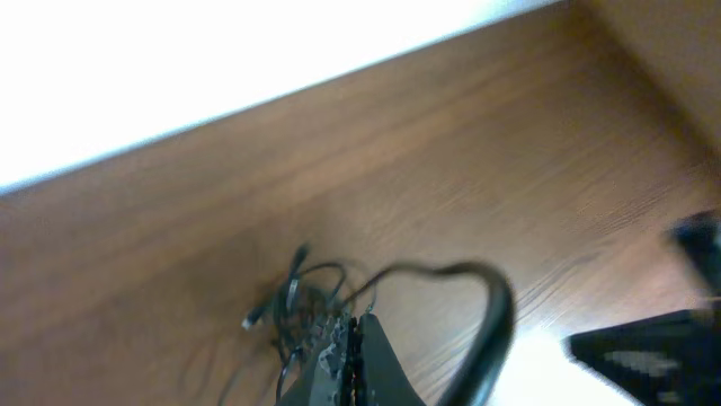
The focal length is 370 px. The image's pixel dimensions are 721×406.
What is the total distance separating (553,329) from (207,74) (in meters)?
0.528

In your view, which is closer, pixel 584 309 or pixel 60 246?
pixel 60 246

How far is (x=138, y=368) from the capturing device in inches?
13.85

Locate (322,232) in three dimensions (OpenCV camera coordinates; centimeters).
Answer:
(-4.7, 3.6, 44.6)

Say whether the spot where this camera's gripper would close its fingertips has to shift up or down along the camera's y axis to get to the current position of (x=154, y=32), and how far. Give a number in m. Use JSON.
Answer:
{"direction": "up", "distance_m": 0.182}

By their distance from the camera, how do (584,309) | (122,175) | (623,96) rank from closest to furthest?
(122,175), (584,309), (623,96)

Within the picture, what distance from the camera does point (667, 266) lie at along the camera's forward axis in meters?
0.572

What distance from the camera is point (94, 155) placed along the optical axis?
40.2 cm

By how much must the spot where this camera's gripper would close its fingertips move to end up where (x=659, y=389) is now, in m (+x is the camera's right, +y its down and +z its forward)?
(0.183, 0.080, 0.125)

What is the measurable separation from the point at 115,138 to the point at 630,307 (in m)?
0.708

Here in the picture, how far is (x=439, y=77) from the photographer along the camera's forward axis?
58.6cm

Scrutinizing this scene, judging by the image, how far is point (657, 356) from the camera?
21.6cm

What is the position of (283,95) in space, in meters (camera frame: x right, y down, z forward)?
(-0.107, -0.148, 0.500)

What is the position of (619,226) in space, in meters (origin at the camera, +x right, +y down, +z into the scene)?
(0.408, 0.036, 0.574)

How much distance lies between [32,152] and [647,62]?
99.4 centimetres

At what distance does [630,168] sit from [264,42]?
62.6 centimetres

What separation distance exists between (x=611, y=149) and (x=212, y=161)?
645 mm

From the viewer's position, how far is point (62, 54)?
0.938 feet

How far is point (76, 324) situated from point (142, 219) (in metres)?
0.117

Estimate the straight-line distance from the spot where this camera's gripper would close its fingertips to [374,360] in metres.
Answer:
0.027

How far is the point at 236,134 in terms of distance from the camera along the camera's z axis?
1.516 ft

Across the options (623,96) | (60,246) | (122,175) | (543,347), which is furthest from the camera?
(623,96)

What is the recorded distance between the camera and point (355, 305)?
42.7 centimetres

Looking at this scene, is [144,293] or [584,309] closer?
[144,293]

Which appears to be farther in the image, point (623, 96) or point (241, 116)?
point (623, 96)

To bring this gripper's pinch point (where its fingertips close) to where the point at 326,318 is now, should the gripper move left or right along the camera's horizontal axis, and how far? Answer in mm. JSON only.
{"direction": "left", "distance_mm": 39}

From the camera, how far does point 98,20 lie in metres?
0.278
